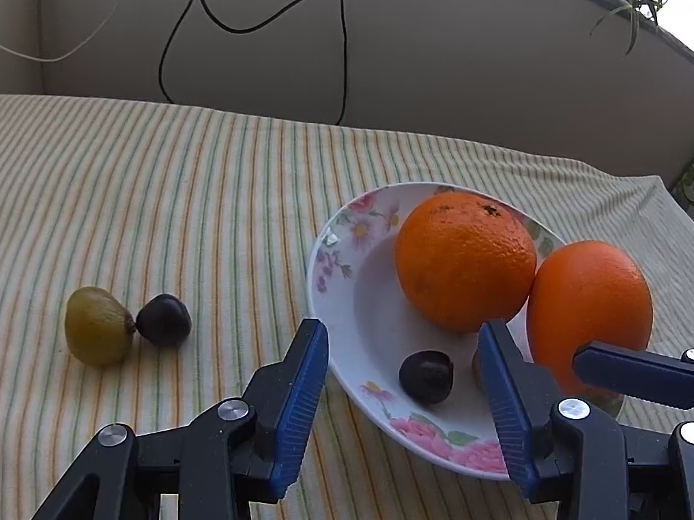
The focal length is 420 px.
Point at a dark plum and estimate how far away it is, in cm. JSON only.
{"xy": [425, 374], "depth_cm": 17.4}
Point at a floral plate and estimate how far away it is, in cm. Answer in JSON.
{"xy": [336, 286], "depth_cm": 18.9}
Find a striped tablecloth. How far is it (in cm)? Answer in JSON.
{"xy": [138, 191], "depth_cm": 21.5}
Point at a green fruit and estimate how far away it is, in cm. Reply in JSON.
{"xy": [97, 325], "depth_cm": 13.4}
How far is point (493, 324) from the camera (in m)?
0.114
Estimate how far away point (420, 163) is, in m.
0.333
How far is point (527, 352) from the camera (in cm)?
21.8
